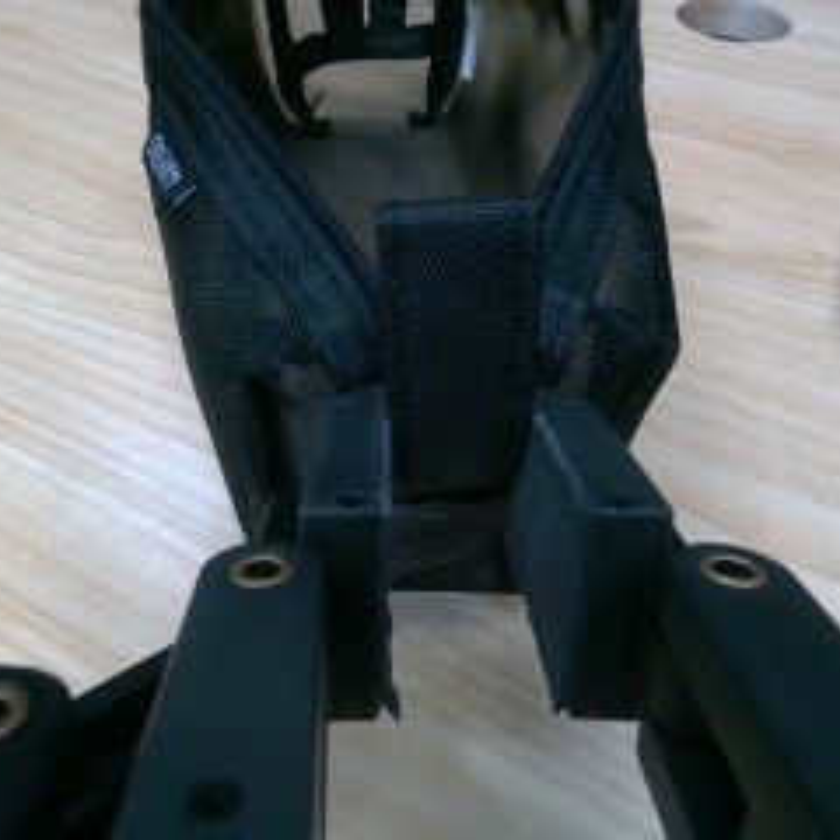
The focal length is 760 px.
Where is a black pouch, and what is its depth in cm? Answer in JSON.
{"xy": [418, 232], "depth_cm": 8.2}
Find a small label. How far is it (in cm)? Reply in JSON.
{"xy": [173, 187], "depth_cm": 10.0}
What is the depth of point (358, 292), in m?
0.091
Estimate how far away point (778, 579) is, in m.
0.070
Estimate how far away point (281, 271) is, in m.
0.093
